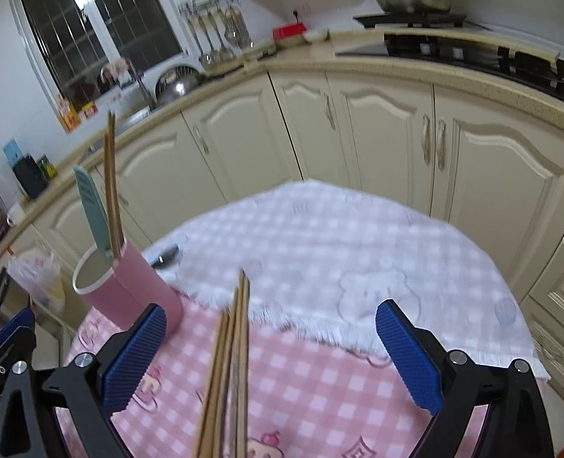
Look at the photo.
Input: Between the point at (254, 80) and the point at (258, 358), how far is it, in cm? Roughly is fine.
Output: roughly 114 cm
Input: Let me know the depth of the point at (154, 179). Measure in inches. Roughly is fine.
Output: roughly 41 in
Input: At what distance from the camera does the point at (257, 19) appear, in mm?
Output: roughly 1343 mm
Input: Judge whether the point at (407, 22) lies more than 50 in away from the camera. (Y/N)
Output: N
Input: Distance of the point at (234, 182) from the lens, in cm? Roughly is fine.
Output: roughly 127 cm
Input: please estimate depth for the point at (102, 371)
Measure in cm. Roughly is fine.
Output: roughly 6 cm
